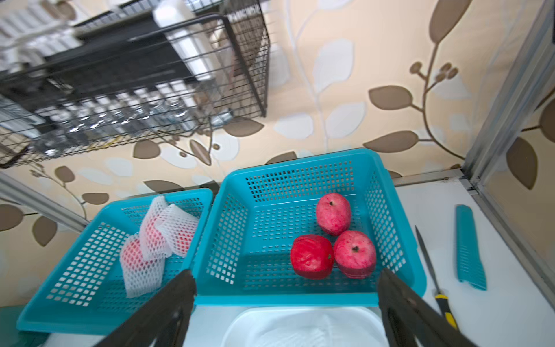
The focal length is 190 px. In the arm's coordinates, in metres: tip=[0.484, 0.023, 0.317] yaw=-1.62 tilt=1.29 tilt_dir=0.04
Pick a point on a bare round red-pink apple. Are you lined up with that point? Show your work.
Bare round red-pink apple: at (353, 246)
Where the gripper would land if it went straight down: below the image
Gap right in the image ~ 0.055 m
Gap up in the image ~ 0.119 m
Image right, in the arm's axes = (cos(yaw), sin(yaw)) = (cos(-1.62), sin(-1.62)) = (-0.049, -0.999)
Image up, in the arm's axes = (-sin(yaw), cos(yaw)) = (0.999, -0.049)
Move = gap right * image right + gap up * image up = 0.055 * (-0.049, -0.999) + 0.119 * (0.999, -0.049) = (0.116, -0.061) m
New position = tip + move = (0.484, 0.023) + (0.116, -0.061) = (0.600, -0.038) m
Length of the move = sqrt(0.116**2 + (-0.061)**2) = 0.131 m
Lined up (within 0.02 m)? 0.131 >= 0.02, so no
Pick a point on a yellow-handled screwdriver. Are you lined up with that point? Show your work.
Yellow-handled screwdriver: at (442, 299)
Where the gripper would land if it went straight down: below the image
Gap right in the image ~ 0.167 m
Gap up in the image ~ 0.056 m
Image right, in the arm's axes = (cos(yaw), sin(yaw)) = (cos(-1.62), sin(-1.62)) = (-0.049, -0.999)
Image up, in the arm's axes = (-sin(yaw), cos(yaw)) = (0.999, -0.049)
Move = gap right * image right + gap up * image up = 0.167 * (-0.049, -0.999) + 0.056 * (0.999, -0.049) = (0.048, -0.170) m
New position = tip + move = (0.484, 0.023) + (0.048, -0.170) = (0.532, -0.147) m
Length of the move = sqrt(0.048**2 + (-0.170)**2) = 0.177 m
Lined up (within 0.02 m)? 0.177 >= 0.02, so no
